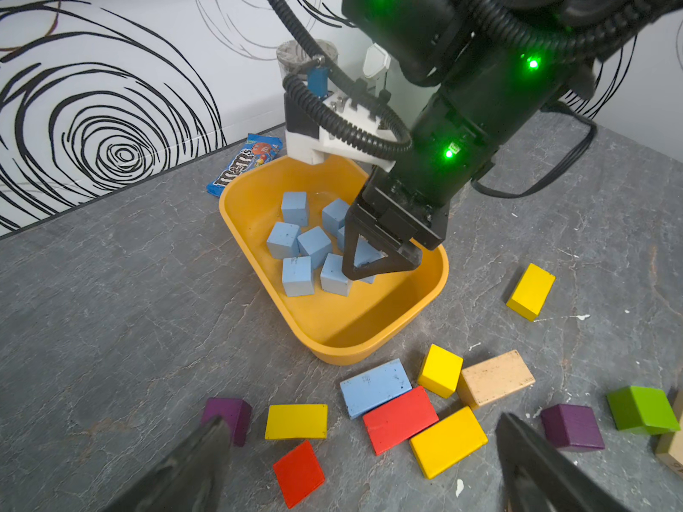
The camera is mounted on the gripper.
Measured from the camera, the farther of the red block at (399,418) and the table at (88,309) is the table.
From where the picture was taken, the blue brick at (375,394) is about 252 millimetres away.
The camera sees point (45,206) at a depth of 428 millimetres.
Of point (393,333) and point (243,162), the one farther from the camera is point (243,162).
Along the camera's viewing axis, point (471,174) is 189 millimetres out.
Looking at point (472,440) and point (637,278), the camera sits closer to point (472,440).
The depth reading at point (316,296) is 322 millimetres.
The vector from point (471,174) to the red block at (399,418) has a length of 193 millimetres.
